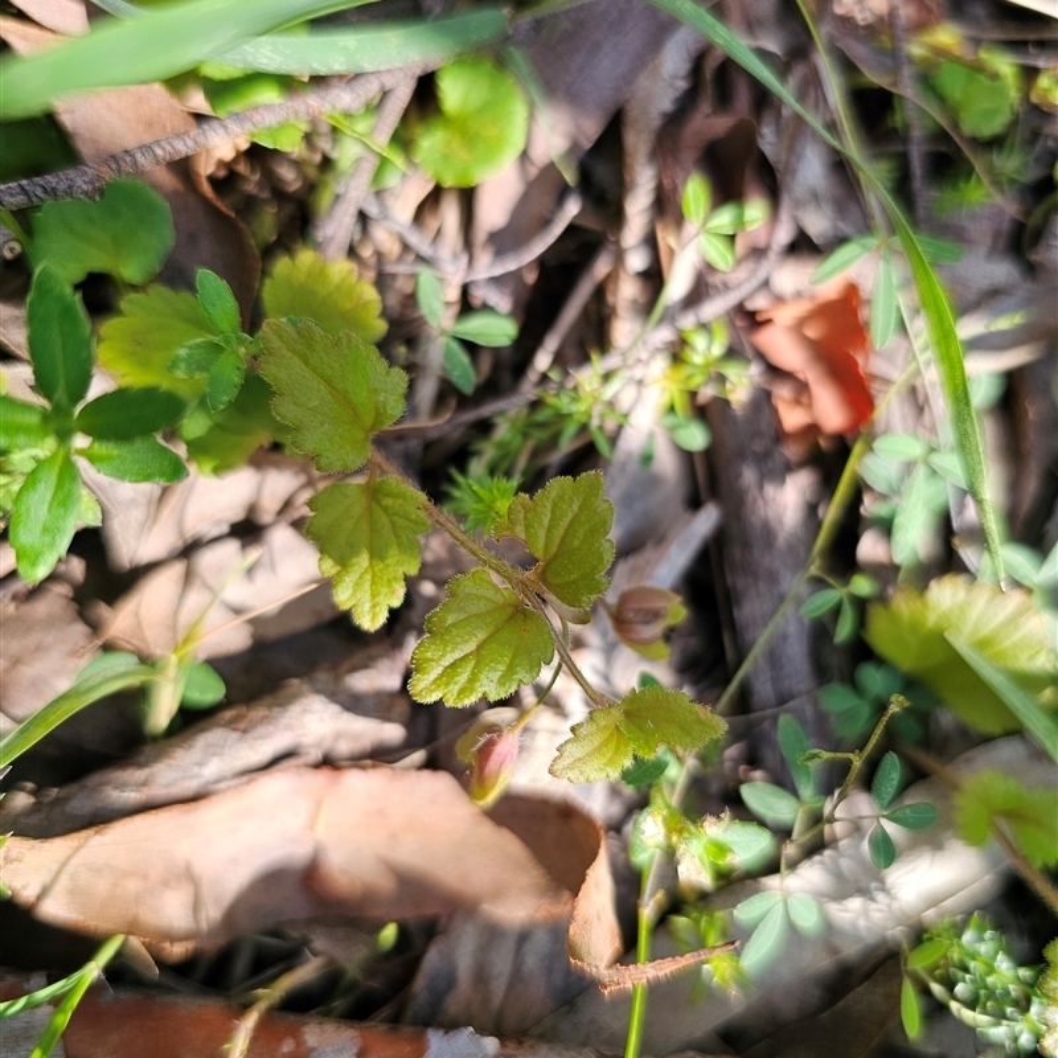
Of the long green grass blade located at 369,45 and the curled dry leaf located at 819,363, the camera is closer to the long green grass blade.
The sunlit leaf located at 329,392 appears at a camera distance of 6.0 inches.
The distance between the camera and the point at 441,557 comes out to 8.1 inches.
